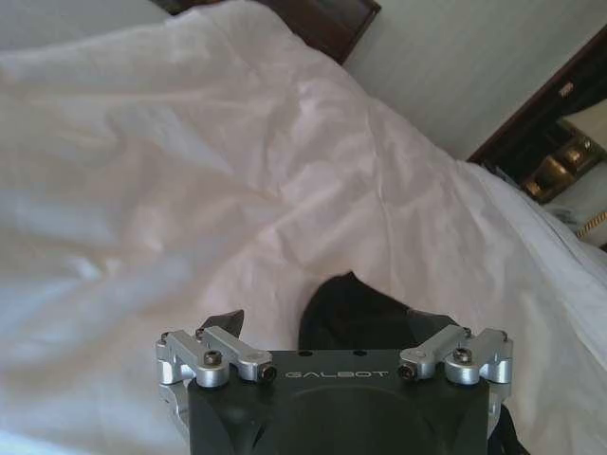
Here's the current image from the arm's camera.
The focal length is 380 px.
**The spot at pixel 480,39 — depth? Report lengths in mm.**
The camera is 2959 mm from the spot at pixel 480,39.

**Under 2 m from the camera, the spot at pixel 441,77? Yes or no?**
No.

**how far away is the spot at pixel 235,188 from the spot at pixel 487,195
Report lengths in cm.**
They're about 112.3 cm apart.

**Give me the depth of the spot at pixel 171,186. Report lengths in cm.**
It's 35.9 cm away.

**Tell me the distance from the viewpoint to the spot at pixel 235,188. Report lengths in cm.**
Estimated at 43.8 cm.

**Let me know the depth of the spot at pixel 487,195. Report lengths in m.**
Looks like 1.299 m.

